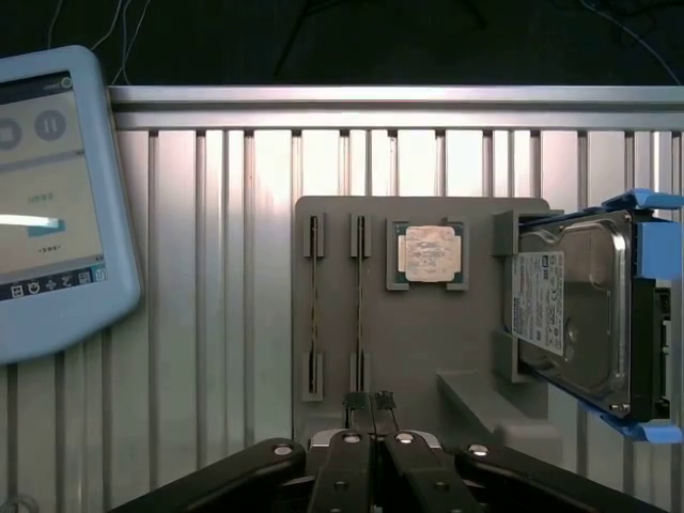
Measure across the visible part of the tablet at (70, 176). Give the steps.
Actual size ≈ 22.6 cm
Edge pixels: (70, 46), (70, 345)
Apparent size = 345 − 46 = 299 px
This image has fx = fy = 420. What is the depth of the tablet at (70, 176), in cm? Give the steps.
Depth = focal length × actual size ÷ apparent size = 420 × 22.6 ÷ 299 = 31.7 cm
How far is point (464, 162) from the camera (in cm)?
34.8
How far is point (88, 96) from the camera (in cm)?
31.6
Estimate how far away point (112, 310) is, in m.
0.311
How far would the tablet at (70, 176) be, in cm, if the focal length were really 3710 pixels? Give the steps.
Depth = focal length × actual size ÷ apparent size = 3710 × 22.6 ÷ 299 = 280.4 cm
